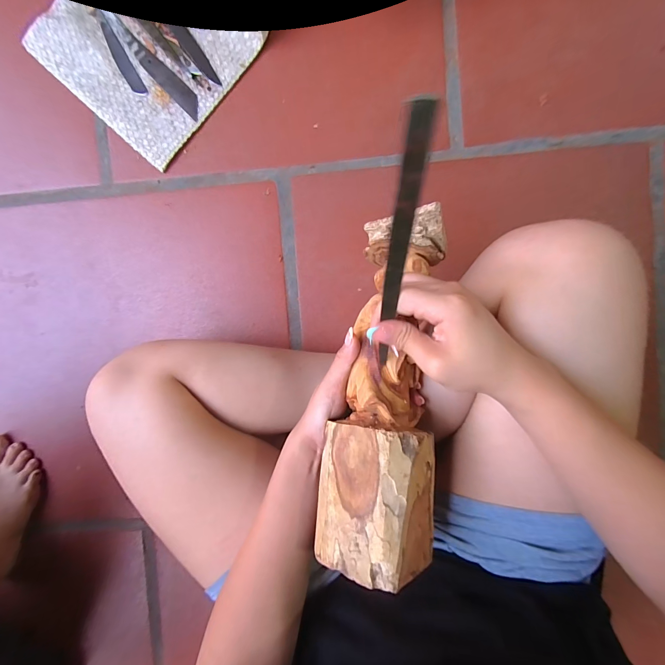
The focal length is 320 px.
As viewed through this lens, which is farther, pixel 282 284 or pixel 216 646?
pixel 282 284

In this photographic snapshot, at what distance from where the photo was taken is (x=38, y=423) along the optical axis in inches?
20.19

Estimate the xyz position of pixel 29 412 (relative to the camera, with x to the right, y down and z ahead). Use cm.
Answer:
(-48.2, 12.7, 51.6)

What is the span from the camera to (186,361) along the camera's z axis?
36.2 cm

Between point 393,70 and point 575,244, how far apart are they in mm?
374

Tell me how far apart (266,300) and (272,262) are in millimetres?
56

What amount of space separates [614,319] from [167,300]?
1.723ft

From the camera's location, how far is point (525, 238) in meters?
0.28

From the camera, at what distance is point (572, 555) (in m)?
0.29

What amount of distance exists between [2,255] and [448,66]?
740 millimetres

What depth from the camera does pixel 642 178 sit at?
45.0 centimetres

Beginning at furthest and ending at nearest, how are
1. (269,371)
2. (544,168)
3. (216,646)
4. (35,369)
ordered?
1. (35,369)
2. (544,168)
3. (269,371)
4. (216,646)

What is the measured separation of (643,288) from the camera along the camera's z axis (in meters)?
0.26

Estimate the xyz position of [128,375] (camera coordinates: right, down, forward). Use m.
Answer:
(-0.222, 0.047, 0.352)

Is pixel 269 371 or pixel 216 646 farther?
pixel 269 371

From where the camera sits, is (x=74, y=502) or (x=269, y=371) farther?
(x=74, y=502)

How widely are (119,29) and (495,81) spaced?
0.56 metres

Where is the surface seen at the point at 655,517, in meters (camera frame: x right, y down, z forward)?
(0.215, 0.123, 0.216)

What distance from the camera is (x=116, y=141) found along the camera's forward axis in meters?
0.49

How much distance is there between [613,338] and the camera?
25.3cm

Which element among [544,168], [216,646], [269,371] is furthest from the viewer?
[544,168]

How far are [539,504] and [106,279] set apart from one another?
1.998 feet

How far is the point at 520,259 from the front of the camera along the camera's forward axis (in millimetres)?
277
